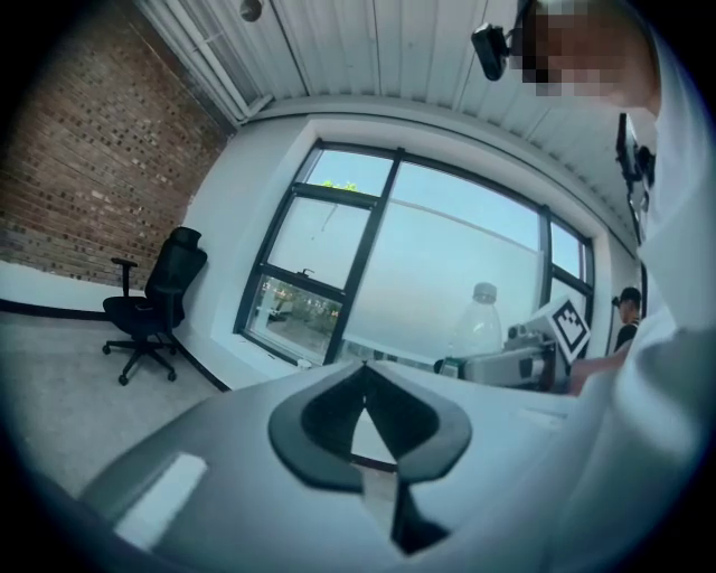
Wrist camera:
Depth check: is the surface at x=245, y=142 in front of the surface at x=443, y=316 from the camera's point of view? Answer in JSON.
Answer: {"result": false}
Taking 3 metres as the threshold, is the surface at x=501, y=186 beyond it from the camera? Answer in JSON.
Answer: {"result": false}
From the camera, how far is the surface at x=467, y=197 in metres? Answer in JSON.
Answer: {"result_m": 1.30}
